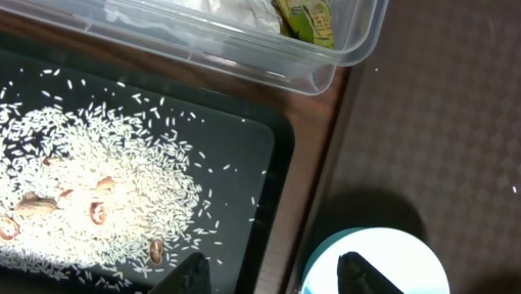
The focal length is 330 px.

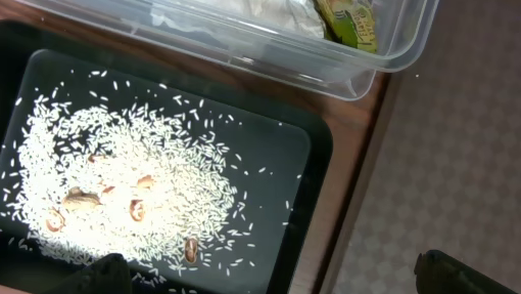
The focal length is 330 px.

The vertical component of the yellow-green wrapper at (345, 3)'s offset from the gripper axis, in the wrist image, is 6 cm up.
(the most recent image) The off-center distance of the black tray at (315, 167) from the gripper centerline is 4 cm to the right.
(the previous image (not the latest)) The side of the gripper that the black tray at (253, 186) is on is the left.
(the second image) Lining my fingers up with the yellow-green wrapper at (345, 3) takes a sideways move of 5 cm to the right.
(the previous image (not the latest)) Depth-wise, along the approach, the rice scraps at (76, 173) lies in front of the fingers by 16 cm.
